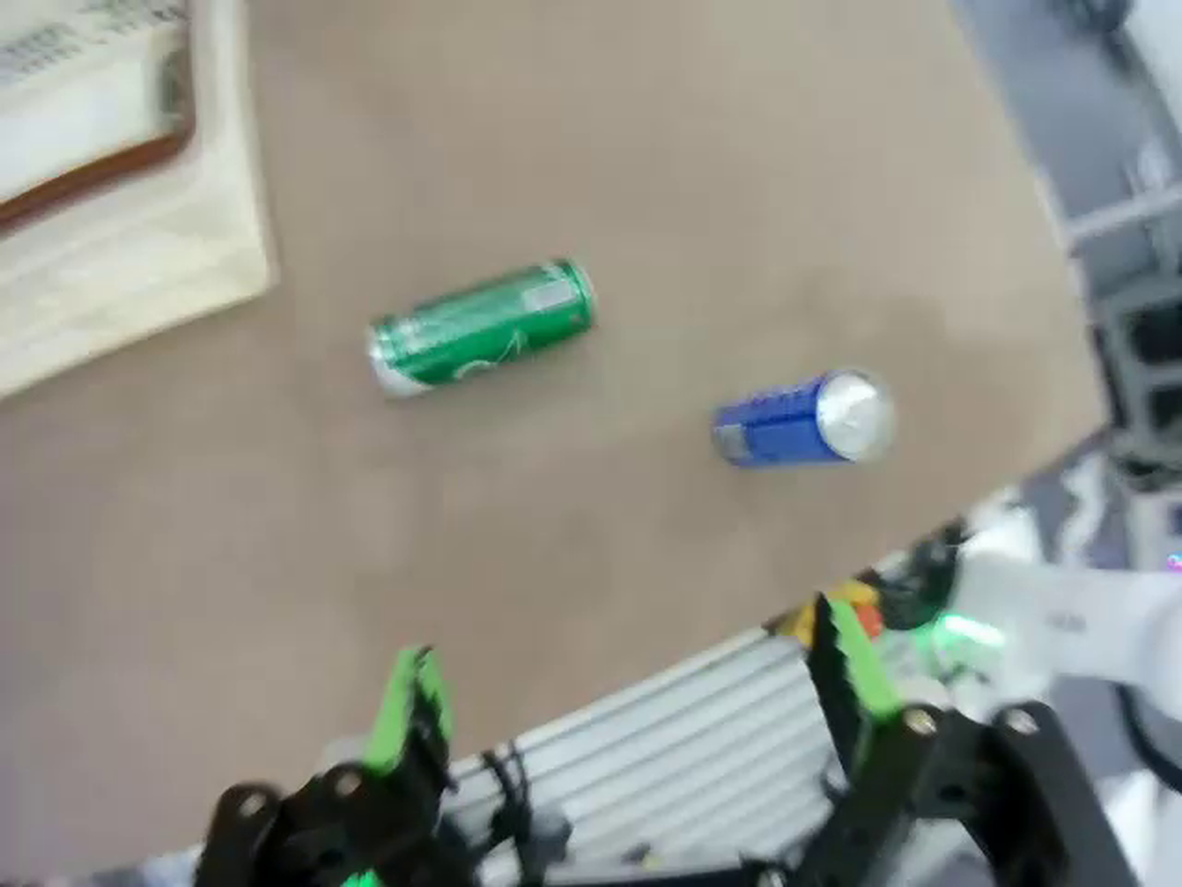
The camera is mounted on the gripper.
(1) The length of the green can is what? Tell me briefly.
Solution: About 0.137 meters.
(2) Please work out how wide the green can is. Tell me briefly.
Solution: Around 0.049 meters across.
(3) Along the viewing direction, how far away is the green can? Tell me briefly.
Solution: 0.374 meters from the camera.
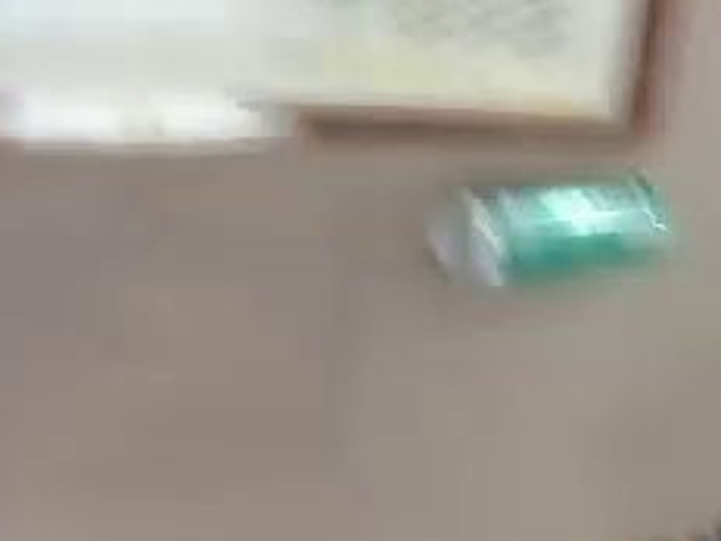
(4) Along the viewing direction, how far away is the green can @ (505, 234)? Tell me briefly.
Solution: 0.580 meters from the camera.
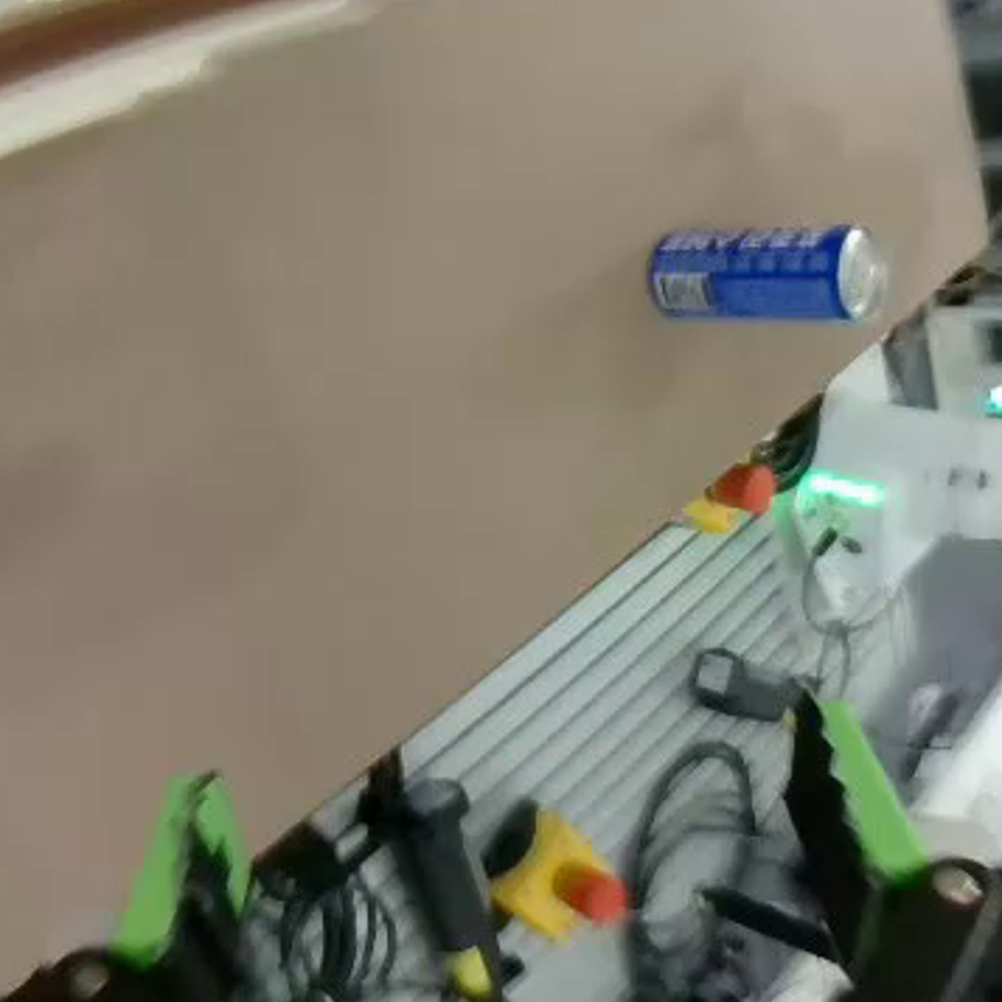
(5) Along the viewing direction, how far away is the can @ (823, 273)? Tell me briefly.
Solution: 0.497 meters from the camera.
